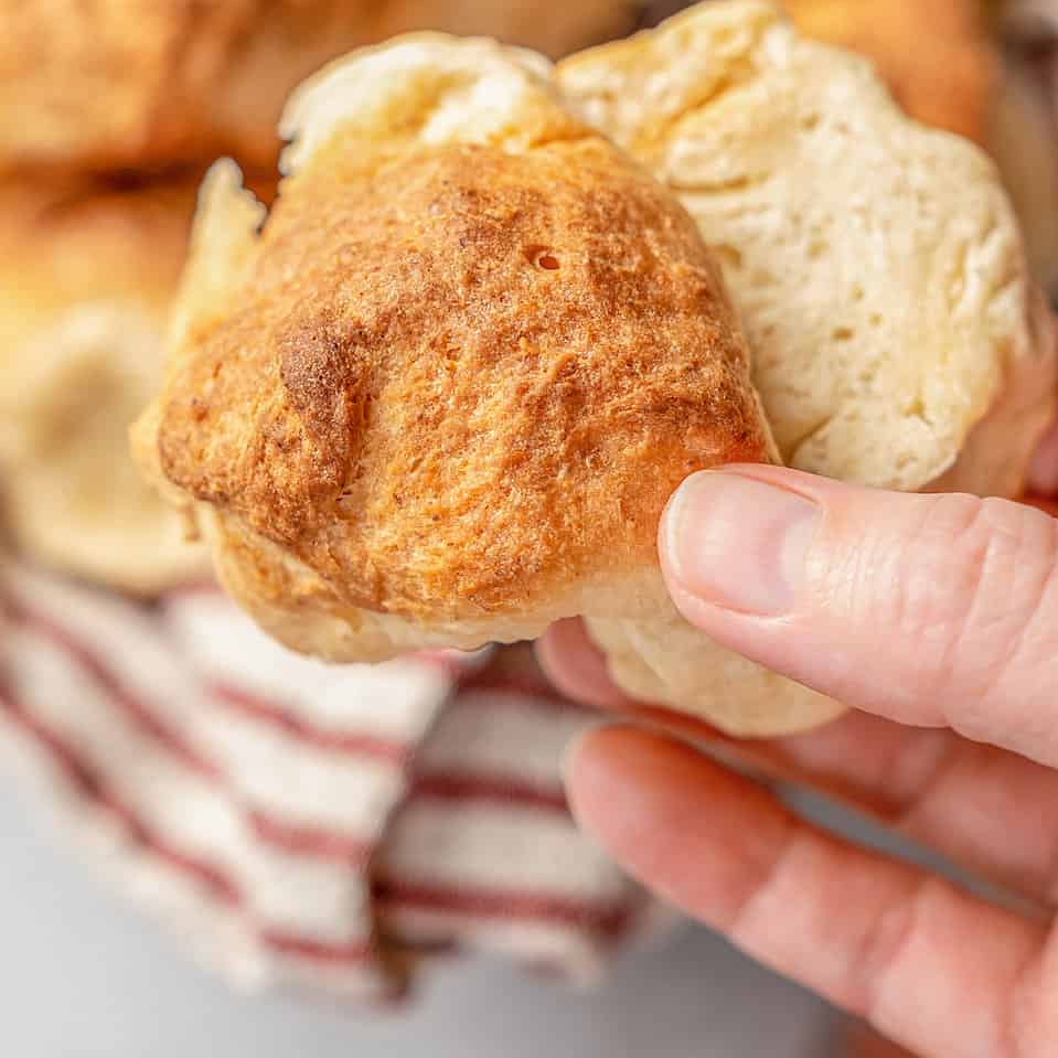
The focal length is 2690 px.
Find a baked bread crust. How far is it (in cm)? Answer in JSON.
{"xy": [447, 364], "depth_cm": 21.2}
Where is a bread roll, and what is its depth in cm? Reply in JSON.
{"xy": [829, 290], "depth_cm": 23.2}
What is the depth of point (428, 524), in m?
0.212
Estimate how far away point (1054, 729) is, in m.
0.215
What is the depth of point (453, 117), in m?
0.233
